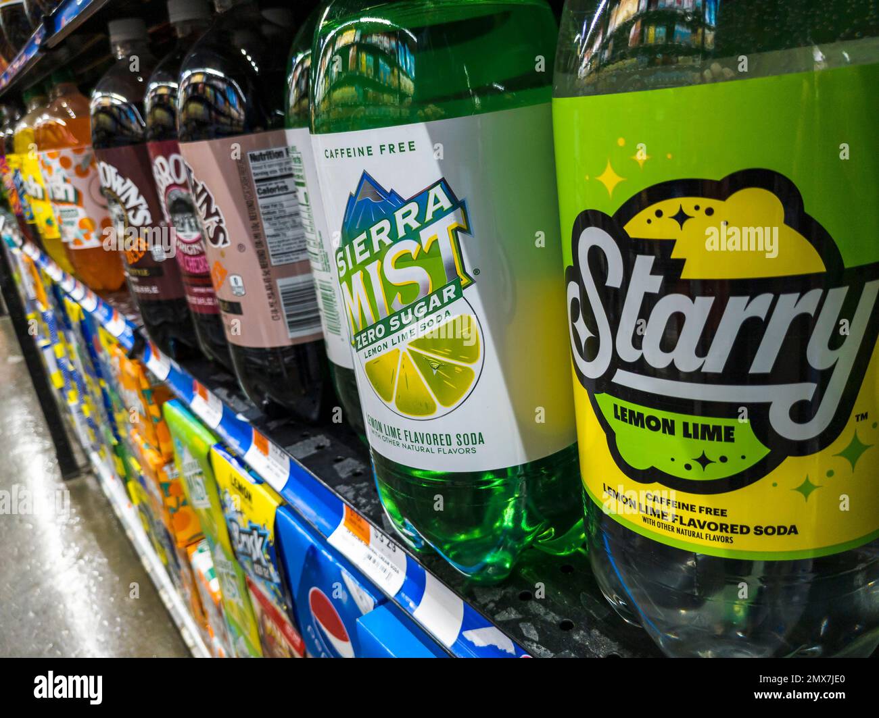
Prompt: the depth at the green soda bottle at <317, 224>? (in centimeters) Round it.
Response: Somewhere near 50 cm.

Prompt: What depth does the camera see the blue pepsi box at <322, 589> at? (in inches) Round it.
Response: Approximately 22 in.

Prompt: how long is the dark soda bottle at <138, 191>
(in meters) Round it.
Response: I'd guess 0.27 m.

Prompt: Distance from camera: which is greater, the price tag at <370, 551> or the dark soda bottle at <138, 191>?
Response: The dark soda bottle, I'd say.

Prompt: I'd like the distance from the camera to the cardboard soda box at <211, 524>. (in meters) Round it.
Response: It's roughly 0.77 m from the lens.

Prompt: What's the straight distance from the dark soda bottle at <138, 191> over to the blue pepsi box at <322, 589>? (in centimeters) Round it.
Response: About 37 cm.

